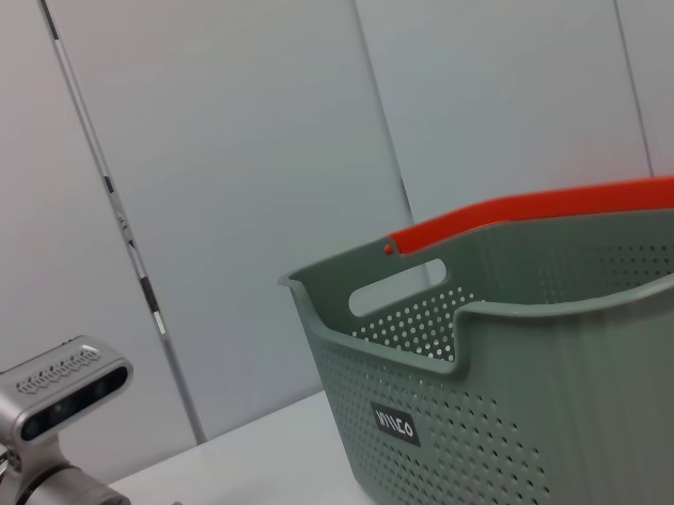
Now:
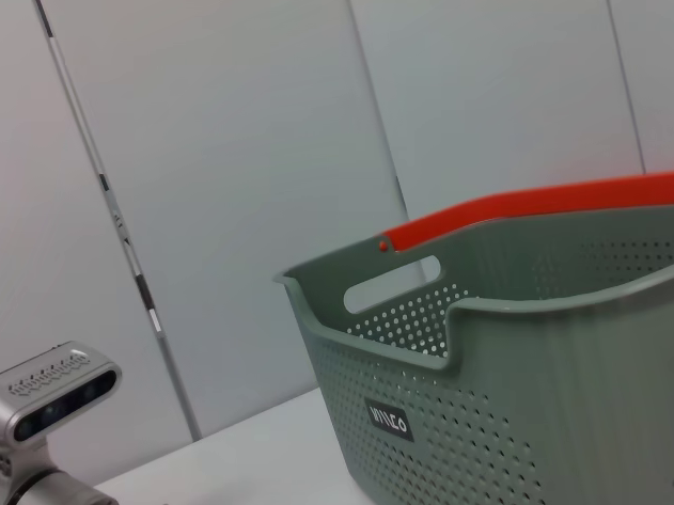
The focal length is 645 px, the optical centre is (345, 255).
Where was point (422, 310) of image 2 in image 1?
[427, 313]
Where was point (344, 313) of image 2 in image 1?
[349, 316]
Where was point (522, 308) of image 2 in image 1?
[531, 312]
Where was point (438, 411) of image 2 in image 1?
[445, 416]
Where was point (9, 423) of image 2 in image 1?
[16, 422]
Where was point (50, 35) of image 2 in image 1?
[56, 37]
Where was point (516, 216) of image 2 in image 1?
[522, 219]
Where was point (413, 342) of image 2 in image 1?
[419, 345]
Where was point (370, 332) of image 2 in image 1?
[375, 335]
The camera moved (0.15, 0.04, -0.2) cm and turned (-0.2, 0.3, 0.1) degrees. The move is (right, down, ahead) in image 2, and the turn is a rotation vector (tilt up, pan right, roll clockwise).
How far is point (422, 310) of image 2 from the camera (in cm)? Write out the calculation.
In image 1: (427, 313)
Lens distortion: small
Corrected for the turn = (427, 313) rotated by (0.2, -0.3, -0.1) degrees = (424, 311)
Parallax in x = 424 − 422 = 2 px, too small to triangulate
Depth by eye ≈ 63.4 cm
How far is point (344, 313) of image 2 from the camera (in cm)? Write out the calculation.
In image 1: (349, 316)
Lens distortion: small
Corrected for the turn = (349, 316) rotated by (0.2, -0.3, -0.1) degrees = (346, 314)
Parallax in x = 346 − 344 = 2 px, too small to triangulate
Depth by eye ≈ 60.0 cm
